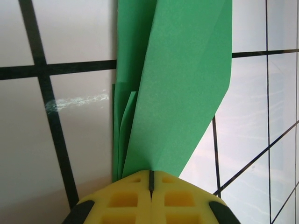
(1) Give an estimate of the distance between the paper at x=182, y=84 and point x=192, y=13.
Solution: Looks like 0.033 metres.
(2) Camera distance of the paper at x=182, y=84?
Solution: 0.090 metres, roughly.
(3) How far from the camera would you say point x=192, y=13 is?
Solution: Estimated at 0.085 metres.
(4) How far is point x=245, y=203 from me, looking through this camera?
Solution: The depth is 0.172 metres.
(5) What depth would a depth sensor at the camera report for point x=290, y=211?
Solution: 0.271 metres from the camera.
(6) Estimate the true distance between point x=245, y=203 and point x=193, y=70.
Solution: Best guess: 0.149 metres.
(7) For this image, determine the depth of point x=271, y=37.
Solution: Looks like 0.187 metres.
(8) Which of these two is further from the camera: point x=86, y=102, point x=233, y=141?
Solution: That would be point x=233, y=141.
